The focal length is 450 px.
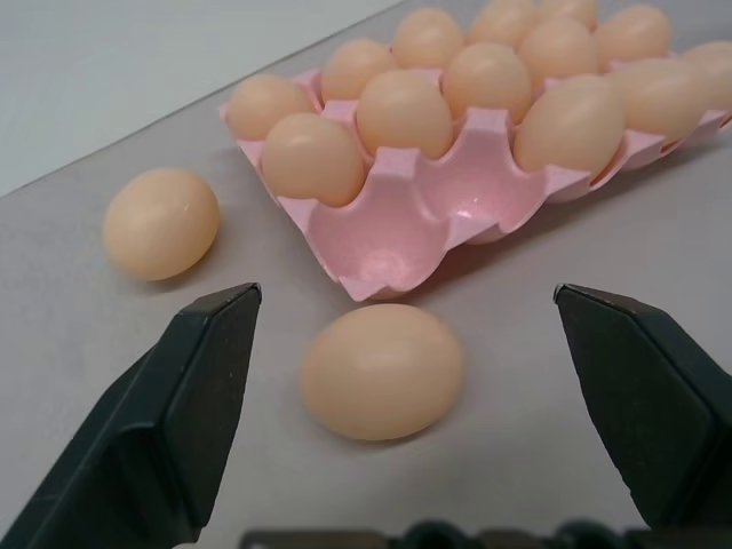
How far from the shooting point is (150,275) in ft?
0.535

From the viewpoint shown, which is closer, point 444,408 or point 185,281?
point 444,408

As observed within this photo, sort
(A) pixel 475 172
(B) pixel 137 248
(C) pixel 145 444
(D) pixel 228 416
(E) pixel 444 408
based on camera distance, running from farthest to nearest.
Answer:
(A) pixel 475 172
(B) pixel 137 248
(E) pixel 444 408
(D) pixel 228 416
(C) pixel 145 444

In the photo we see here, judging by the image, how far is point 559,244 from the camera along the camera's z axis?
18.8 centimetres

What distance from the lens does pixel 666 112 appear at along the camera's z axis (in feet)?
0.580

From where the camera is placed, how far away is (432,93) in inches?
7.16

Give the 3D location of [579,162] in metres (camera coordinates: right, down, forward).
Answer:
(0.080, -0.043, 0.168)

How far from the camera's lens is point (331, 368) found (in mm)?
118

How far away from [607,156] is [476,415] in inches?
4.41

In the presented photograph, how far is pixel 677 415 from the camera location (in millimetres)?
65

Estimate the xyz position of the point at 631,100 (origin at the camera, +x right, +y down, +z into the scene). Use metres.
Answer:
(0.107, -0.072, 0.180)

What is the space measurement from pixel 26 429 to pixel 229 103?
0.141 m

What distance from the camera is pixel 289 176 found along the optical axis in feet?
0.529

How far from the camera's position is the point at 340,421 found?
0.119m

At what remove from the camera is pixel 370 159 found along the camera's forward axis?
178 millimetres

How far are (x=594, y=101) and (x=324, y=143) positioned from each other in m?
0.103

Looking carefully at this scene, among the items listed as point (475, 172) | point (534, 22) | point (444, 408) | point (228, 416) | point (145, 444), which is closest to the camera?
point (145, 444)

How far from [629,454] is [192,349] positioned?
0.244ft

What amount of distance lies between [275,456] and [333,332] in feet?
0.137

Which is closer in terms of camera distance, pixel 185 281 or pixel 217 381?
pixel 217 381

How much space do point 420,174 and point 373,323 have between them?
73 mm

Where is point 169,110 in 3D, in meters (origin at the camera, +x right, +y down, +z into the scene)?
(-0.115, -0.098, 0.262)

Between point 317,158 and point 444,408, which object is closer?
point 444,408
